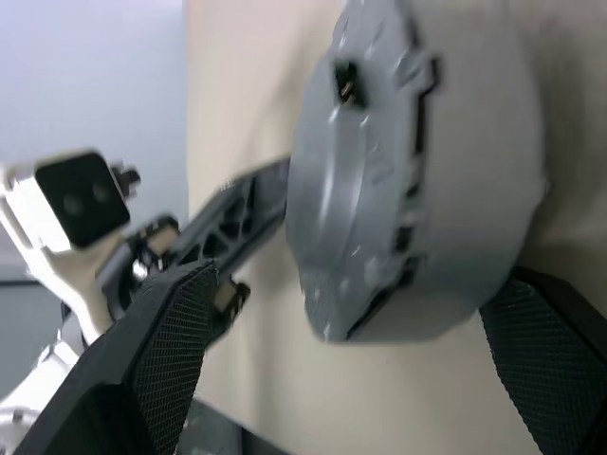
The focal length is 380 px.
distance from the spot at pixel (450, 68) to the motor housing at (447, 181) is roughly 19 millimetres
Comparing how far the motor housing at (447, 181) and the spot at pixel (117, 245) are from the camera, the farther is the spot at pixel (117, 245).
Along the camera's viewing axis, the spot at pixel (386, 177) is 67 millimetres out.
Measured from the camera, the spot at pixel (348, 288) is 80 millimetres away.
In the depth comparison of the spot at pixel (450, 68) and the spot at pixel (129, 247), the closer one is the spot at pixel (450, 68).
